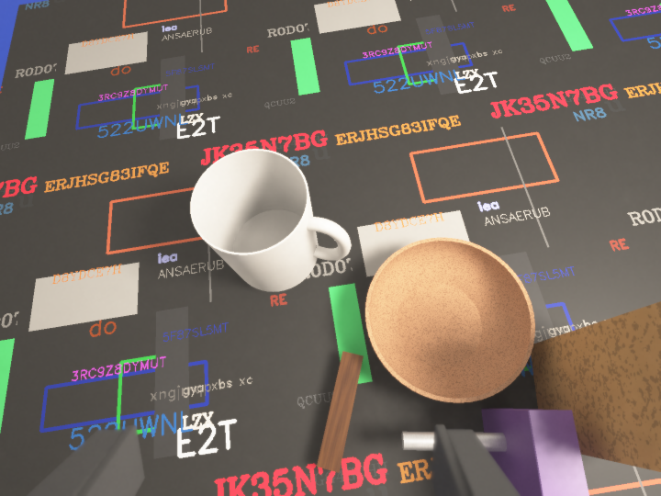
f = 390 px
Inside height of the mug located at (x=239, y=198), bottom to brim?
Approximately 88 mm.
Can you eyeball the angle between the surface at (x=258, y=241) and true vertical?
Approximately 90 degrees.
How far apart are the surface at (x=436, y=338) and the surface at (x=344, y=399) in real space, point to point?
Approximately 87 mm.
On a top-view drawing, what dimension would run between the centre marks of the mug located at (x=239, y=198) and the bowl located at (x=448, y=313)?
Approximately 153 mm.
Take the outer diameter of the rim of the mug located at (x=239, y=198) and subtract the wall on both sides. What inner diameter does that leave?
Approximately 78 mm.
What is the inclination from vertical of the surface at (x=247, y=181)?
Approximately 1 degree.
